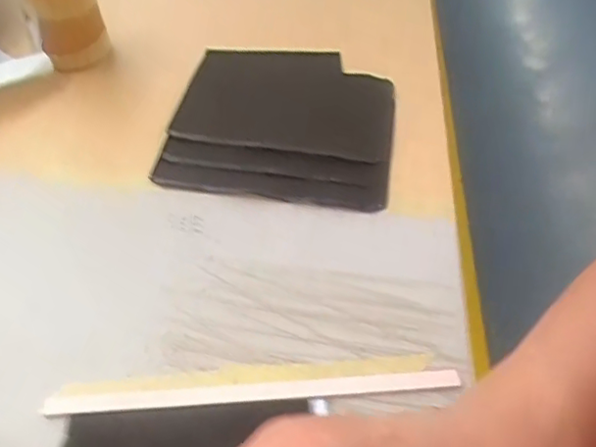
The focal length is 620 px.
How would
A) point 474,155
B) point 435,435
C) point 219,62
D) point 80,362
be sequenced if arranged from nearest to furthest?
point 435,435
point 80,362
point 219,62
point 474,155

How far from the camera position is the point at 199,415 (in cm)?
32.1

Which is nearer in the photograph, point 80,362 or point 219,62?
point 80,362

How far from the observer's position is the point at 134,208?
0.43m

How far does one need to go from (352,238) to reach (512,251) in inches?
55.06

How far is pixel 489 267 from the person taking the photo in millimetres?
1656

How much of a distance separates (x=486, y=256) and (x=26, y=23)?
138.8cm

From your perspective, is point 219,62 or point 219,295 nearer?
point 219,295

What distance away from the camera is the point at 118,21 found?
1.886 ft

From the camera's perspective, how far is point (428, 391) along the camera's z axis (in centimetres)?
33.2

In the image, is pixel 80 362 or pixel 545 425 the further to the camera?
pixel 80 362

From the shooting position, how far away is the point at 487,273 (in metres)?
1.65

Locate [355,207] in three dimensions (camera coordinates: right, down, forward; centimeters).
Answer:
(3.9, -1.1, 42.7)

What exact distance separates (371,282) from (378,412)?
0.09 metres

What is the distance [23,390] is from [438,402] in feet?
0.73

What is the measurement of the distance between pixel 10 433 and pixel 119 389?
56 mm

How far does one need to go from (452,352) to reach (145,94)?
1.151 feet

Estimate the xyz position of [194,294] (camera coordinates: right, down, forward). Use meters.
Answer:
(-0.063, 0.043, 0.377)

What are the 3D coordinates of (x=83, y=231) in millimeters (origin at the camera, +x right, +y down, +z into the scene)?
(-144, 6, 415)

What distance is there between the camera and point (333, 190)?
436 millimetres

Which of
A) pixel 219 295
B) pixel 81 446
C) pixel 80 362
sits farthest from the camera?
pixel 219 295

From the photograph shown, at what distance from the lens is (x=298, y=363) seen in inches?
13.56

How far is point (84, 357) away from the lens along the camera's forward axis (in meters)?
0.34
